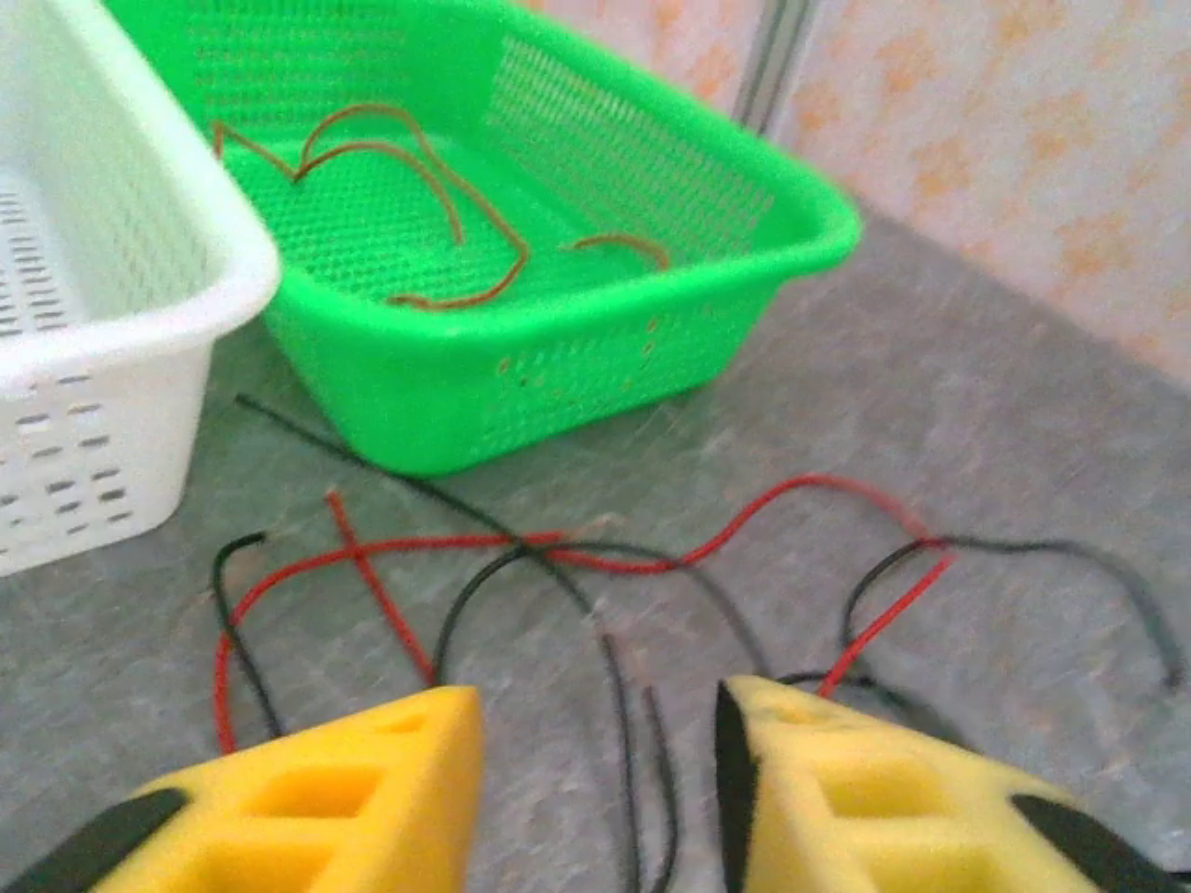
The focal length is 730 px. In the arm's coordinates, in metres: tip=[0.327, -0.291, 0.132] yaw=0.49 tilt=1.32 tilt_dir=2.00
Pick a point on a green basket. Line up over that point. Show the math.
Green basket: pixel (615, 356)
Going straight down, the gripper lands: below the image
Offset right in the image ≈ 0.021 m
Offset up in the image ≈ 0.179 m
Image right, in the arm's axes = (cos(yaw), sin(yaw)) = (cos(0.49), sin(0.49)) = (0.882, 0.471)
Image up, in the arm's axes = (-sin(yaw), cos(yaw)) = (-0.471, 0.882)
Move = offset right × image right + offset up × image up = 0.021 × (0.882, 0.471) + 0.179 × (-0.471, 0.882) = (-0.066, 0.168) m
Target = tip + move = (0.327, -0.291) + (-0.066, 0.168) = (0.261, -0.123) m
Distance to move = √((-0.066)² + 0.168²) = 0.180 m
Lined up already (within 0.02 m)? 0.180 ≥ 0.02, so no
